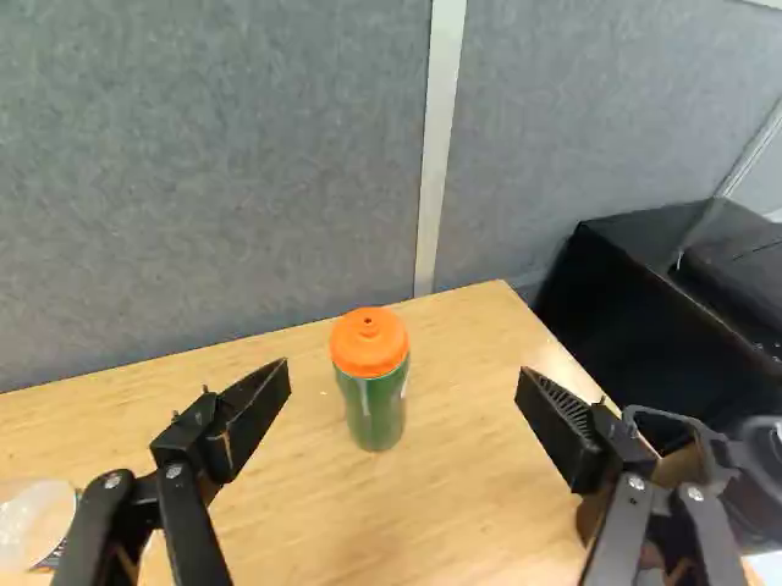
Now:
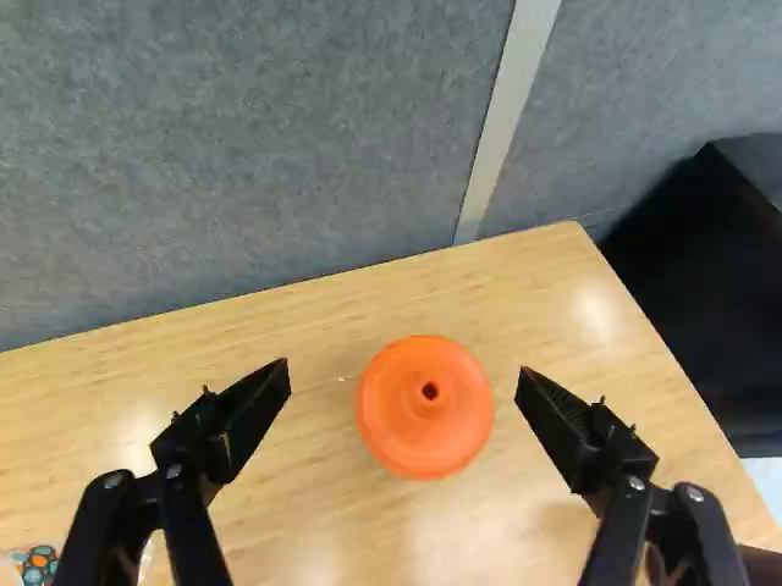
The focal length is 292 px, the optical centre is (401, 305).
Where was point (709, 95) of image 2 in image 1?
[569, 192]
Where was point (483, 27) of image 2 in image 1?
[407, 164]
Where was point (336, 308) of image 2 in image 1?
[321, 343]
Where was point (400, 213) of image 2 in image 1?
[369, 273]
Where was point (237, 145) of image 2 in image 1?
[262, 227]
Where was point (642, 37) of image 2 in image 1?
[505, 164]
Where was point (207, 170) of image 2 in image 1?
[240, 242]
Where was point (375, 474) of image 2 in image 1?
[348, 464]
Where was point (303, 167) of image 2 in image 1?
[302, 241]
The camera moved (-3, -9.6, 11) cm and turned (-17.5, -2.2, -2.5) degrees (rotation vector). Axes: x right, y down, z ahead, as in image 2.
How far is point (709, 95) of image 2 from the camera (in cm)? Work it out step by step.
Same point in image 1: (569, 192)
Lens distortion: too large to triangulate
Depth by eye ≈ 34.6 cm
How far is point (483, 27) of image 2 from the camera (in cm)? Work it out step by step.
Same point in image 1: (407, 164)
Lens distortion: small
Corrected for the turn = (407, 164) rotated by (17.5, 2.2, 2.5) degrees = (431, 30)
Shift in x = 431 − 483 = -52 px
Pixels from centre = 431 − 401 = 30 px
Depth = (focal length × move right − pixels from centre × move ahead) ÷ shift = (292 × (-3) − 30 × 11) ÷ (-52) = (-876 − 330) ÷ (-52) = -1206 ÷ (-52) = 23.2 cm
